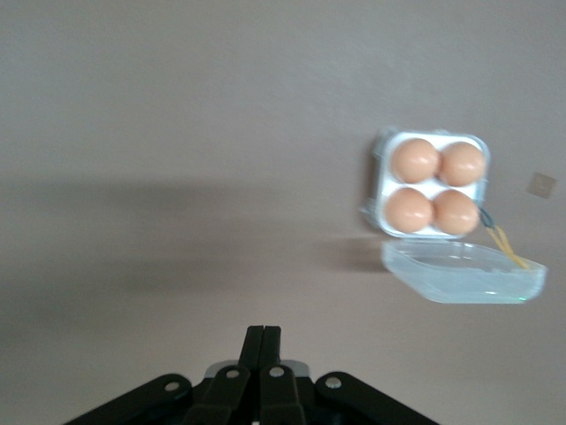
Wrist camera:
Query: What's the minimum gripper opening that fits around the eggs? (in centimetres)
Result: roughly 4.2 centimeters
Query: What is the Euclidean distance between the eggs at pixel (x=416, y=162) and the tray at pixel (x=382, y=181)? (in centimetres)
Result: roughly 3.8 centimeters
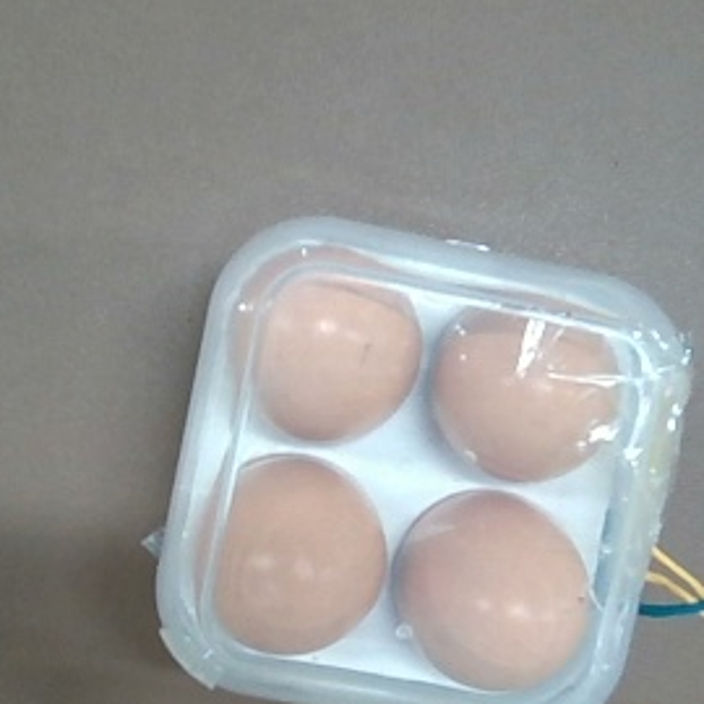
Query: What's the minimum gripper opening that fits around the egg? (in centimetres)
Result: roughly 3.4 centimeters
